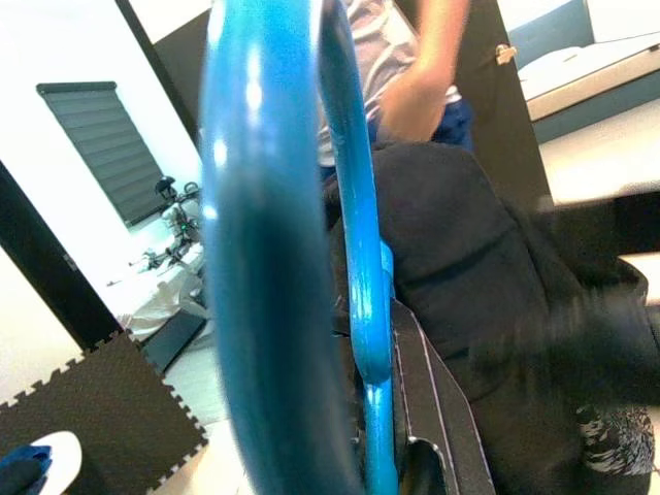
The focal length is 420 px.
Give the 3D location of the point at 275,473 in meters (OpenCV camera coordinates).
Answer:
(-0.011, 0.044, 0.082)

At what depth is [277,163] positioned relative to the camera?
3.07 inches

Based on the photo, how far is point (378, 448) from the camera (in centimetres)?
7.0

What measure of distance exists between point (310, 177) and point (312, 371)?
37 millimetres

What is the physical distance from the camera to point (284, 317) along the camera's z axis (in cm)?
7.9

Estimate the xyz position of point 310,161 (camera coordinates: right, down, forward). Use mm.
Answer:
(-4, -16, 81)

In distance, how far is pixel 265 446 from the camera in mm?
81

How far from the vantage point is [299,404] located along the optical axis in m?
0.080

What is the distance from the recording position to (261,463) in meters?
0.082

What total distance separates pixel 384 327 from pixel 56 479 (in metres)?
1.149

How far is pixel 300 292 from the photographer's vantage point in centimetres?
7.9

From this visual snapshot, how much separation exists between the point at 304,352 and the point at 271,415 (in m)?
0.013

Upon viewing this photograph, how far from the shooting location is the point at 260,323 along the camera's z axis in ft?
0.258

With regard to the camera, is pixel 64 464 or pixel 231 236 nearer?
pixel 231 236

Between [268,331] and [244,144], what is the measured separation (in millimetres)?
35

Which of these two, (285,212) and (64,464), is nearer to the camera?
(285,212)

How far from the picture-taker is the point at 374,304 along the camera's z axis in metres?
0.074

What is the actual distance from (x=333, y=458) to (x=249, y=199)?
0.054 metres

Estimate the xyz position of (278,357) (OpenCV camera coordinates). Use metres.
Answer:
(-0.010, 0.021, 0.080)
